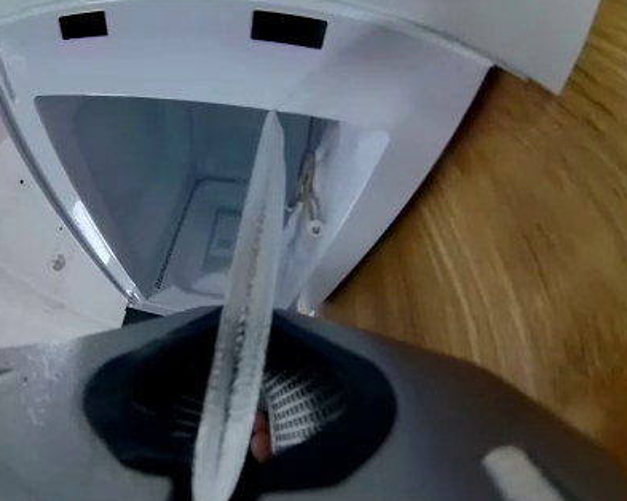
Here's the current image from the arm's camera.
is the camera less than 2 inches away from pixel (415, 157)
no

Am I right that pixel (383, 219) is closer to the camera than pixel (222, 195), or not?
yes

Who's farther from the camera here, pixel (195, 109) or pixel (378, 99)?
pixel (195, 109)

Less than 8 inches from the camera: is that where pixel (345, 98) is?
yes

Is distance camera to pixel (112, 39) smaller than 1 inch?
no

